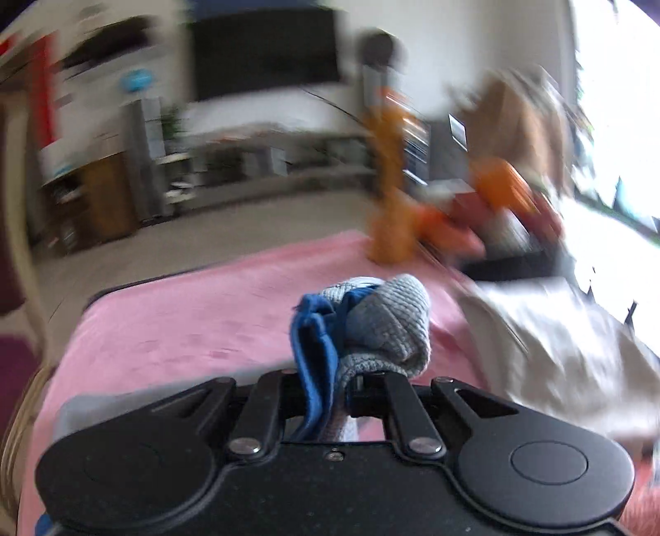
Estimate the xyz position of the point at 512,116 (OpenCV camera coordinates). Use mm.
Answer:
(858, -838, 1180)

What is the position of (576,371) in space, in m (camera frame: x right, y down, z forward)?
(0.209, 0.075, 0.205)

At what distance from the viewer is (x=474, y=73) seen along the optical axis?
86.06 inches

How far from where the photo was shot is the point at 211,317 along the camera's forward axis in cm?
42.7

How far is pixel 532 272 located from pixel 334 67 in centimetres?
217.4

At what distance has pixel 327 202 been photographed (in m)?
2.07

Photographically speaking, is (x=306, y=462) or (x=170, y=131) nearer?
(x=306, y=462)

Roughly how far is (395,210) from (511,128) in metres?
1.27

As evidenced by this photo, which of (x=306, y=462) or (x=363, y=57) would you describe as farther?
(x=363, y=57)

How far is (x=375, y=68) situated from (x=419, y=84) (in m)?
0.47

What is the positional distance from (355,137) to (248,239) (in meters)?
1.17

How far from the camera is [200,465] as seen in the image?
0.05 meters

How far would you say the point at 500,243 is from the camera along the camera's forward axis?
49.3cm

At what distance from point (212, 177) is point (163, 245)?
2.218 feet

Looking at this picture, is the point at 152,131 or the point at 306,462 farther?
the point at 152,131

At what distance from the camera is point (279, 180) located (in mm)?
2138

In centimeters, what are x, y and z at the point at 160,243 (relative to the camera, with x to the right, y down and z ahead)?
(-114.8, -27.7, 175.4)

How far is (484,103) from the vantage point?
48.60 inches

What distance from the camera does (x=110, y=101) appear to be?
153.8 cm

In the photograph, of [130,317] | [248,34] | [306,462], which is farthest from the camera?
[248,34]

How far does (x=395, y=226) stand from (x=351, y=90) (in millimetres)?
2127

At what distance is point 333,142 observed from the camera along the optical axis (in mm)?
2115

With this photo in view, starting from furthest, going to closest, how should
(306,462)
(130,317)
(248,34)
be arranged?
(248,34)
(130,317)
(306,462)
